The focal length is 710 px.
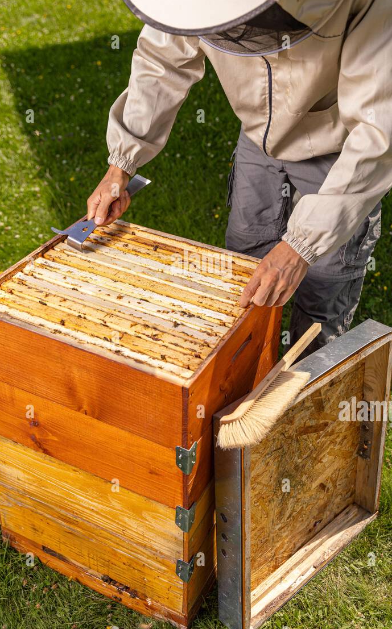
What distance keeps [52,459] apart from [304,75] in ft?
4.96

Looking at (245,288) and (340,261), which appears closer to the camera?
(245,288)

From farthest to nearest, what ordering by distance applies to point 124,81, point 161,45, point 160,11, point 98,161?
point 124,81 > point 98,161 > point 161,45 > point 160,11

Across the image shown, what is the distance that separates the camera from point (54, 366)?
2158 mm

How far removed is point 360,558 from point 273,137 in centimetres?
168

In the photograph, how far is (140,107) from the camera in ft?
8.72

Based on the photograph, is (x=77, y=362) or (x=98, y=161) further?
(x=98, y=161)

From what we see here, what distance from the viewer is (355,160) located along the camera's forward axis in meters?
2.14

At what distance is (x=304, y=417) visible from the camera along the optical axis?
8.11ft

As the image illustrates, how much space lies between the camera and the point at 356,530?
2.89 m

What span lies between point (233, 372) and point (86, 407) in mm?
480

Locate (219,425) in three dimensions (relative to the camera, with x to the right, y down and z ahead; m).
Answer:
(0.07, 0.34, 2.14)

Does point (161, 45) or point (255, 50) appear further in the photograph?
point (161, 45)

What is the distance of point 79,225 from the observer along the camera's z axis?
261 centimetres

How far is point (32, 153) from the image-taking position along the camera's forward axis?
536 cm

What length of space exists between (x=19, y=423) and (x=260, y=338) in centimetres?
88

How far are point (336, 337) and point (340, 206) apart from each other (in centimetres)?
85

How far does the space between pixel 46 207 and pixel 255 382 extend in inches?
105

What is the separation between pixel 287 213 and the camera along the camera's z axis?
282 centimetres

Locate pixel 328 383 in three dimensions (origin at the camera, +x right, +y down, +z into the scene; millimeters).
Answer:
(464, 241, 2486)

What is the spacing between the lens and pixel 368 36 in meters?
2.04

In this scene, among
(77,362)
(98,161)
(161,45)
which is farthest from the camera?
(98,161)

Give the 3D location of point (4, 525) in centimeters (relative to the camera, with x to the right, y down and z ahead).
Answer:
(-76, 83, 283)
